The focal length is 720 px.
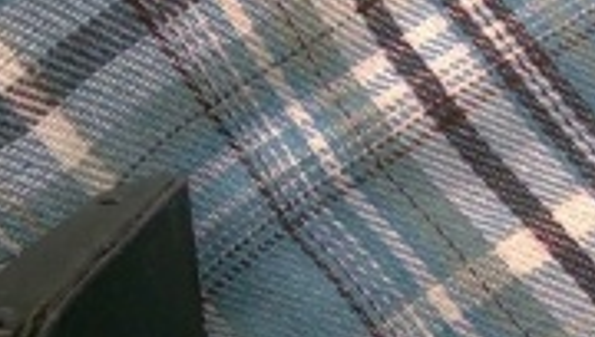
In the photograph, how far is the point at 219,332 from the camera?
9.4 centimetres

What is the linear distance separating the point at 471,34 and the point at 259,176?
0.036 m

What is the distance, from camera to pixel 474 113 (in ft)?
0.326

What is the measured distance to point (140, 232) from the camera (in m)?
0.078

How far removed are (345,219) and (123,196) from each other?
0.097 ft

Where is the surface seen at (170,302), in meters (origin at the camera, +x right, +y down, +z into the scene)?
(-0.013, 0.015, 0.083)

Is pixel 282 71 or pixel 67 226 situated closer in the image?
pixel 67 226

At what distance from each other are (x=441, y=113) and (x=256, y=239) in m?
0.031

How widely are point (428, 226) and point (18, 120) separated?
53 mm

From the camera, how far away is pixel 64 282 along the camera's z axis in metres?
0.069

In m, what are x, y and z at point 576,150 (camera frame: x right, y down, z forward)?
(0.040, -0.003, 0.097)

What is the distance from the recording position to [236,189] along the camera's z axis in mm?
100

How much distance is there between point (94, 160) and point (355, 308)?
0.124 ft

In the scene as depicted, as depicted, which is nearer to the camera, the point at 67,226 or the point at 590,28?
the point at 67,226

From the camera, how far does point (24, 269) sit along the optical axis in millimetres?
73

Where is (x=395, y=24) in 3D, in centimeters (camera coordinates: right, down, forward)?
(1.4, -2.0, 10.2)

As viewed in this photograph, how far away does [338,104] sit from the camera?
101 mm

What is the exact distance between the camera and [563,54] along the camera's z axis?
0.328 feet

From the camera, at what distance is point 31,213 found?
0.090 m

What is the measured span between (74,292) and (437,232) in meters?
0.049
